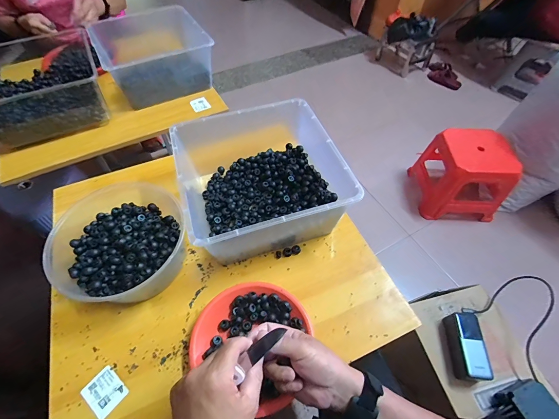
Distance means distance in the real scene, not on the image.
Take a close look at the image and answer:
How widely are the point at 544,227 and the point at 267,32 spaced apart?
215.9cm

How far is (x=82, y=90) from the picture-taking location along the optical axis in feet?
2.720

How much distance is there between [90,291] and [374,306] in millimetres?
493

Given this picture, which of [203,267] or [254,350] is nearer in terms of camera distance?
[254,350]

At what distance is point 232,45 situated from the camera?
2.536 m

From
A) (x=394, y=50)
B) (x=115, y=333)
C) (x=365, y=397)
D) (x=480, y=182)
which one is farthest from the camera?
(x=394, y=50)

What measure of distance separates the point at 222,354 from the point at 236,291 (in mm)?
202

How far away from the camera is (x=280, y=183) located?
64.4cm

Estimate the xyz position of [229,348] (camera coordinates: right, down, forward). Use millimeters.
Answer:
(-57, 159, 328)

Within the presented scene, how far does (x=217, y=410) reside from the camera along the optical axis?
28.3 centimetres

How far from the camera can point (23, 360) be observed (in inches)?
21.66

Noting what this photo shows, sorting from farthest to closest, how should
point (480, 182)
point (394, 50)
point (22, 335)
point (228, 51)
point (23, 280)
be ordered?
1. point (228, 51)
2. point (394, 50)
3. point (480, 182)
4. point (23, 280)
5. point (22, 335)

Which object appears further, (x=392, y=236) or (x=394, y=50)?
(x=394, y=50)

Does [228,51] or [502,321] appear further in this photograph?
[228,51]

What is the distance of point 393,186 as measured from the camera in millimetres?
1331

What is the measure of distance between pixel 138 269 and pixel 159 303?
0.078 m

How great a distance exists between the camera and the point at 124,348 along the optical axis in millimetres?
483

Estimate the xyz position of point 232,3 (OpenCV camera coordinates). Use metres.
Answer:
(-0.368, -1.613, 2.244)

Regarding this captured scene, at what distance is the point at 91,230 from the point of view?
54.2 centimetres

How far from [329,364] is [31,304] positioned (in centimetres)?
65.4

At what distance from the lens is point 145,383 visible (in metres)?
0.454

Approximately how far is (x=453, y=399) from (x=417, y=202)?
757 millimetres

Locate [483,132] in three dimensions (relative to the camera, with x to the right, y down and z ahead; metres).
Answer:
(0.770, -0.292, 1.085)
